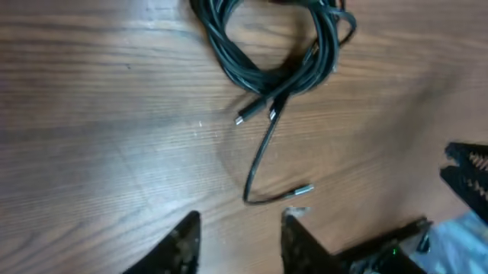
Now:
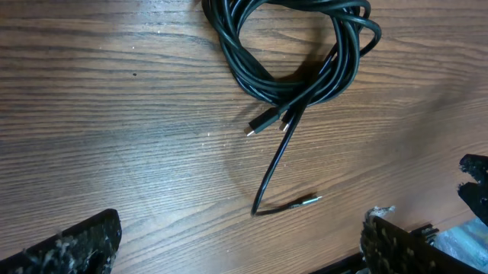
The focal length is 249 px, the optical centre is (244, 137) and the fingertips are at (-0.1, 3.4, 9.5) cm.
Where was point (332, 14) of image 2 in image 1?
[310, 7]
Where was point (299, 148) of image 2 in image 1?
[289, 140]
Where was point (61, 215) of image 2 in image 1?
[61, 203]
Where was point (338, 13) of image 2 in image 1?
[316, 6]
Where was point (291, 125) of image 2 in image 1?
[278, 114]
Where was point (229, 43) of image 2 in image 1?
[215, 36]
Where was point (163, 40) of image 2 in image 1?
[155, 35]
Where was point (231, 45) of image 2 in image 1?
[218, 37]
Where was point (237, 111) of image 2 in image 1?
[227, 103]
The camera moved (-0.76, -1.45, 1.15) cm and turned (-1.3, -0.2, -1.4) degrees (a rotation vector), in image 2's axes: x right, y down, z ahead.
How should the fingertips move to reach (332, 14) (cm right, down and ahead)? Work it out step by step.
In image 1: (310, 7)
Lens distortion: small
Without the rotation = (310, 7) rotated by (1.3, 0.2, 1.4) degrees = (315, 1)
Parallax in x = 315 - 332 = -17 px
Pixels from centre = 315 - 244 = 71 px
Depth = (focal length * move right - pixels from centre * move ahead) / parallax = (249 * (-0.76) - 71 * 1.15) / (-17) = (-189.24 - 81.65) / (-17) = -270.89 / (-17) = 15.9 cm
Right of the camera = (x - centre x) * depth / focal length = (332 - 244) * 15.9 / 249 = 5.6 cm
Down from the camera = (y - centre y) * depth / focal length = (14 - 137) * 15.9 / 249 = -7.9 cm
Offset = (right, down, depth) - fingertips = (5.6, -7.9, 15.9) - (-0.1, 3.4, 9.5) = (5.7, -11.3, 6.4) cm
Between the fingers? no
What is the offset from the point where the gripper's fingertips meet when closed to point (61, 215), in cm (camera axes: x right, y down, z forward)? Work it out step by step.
In image 1: (61, 203)
Lens distortion: small
Without the rotation = (61, 203) rotated by (1.3, 0.2, 1.4) degrees = (62, 192)
Parallax in y = 192 - 215 = -23 px
Pixels from centre = 192 - 137 = 55 px
Depth = (focal length * move down - pixels from centre * move ahead) / parallax = (249 * (-1.45) - 55 * 1.15) / (-23) = (-361.05 - 63.25) / (-23) = -424.3 / (-23) = 18.4 cm
Right of the camera ~ -13.7 cm
Down from the camera ~ 5.8 cm
Offset = (right, down, depth) - fingertips = (-13.7, 5.8, 18.4) - (-0.1, 3.4, 9.5) = (-13.6, 2.4, 8.9) cm
Between the fingers? no
